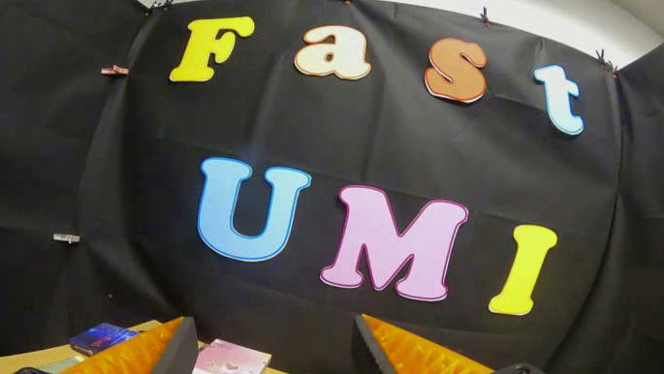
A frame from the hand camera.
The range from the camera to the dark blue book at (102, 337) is 54.9 centimeters.
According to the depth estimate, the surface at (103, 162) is 98.8 centimeters from the camera.
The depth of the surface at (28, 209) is 69.2 centimeters.
